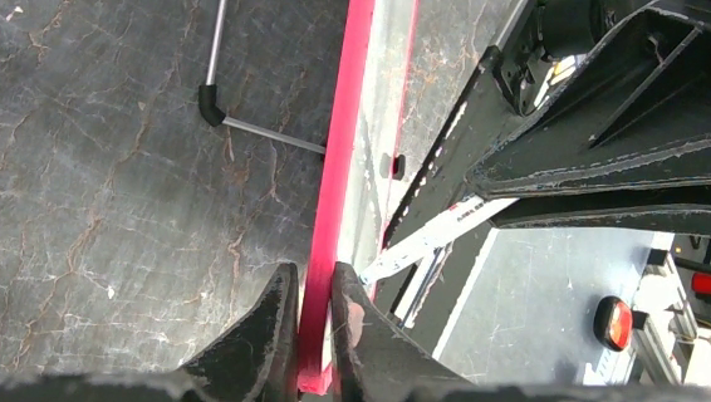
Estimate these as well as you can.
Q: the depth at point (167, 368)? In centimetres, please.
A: 31.8
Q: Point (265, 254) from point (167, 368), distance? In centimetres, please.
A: 9.5
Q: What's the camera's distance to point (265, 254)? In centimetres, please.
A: 36.4
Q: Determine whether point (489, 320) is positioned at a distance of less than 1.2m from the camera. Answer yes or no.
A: Yes.
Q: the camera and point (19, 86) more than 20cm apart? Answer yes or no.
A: Yes.
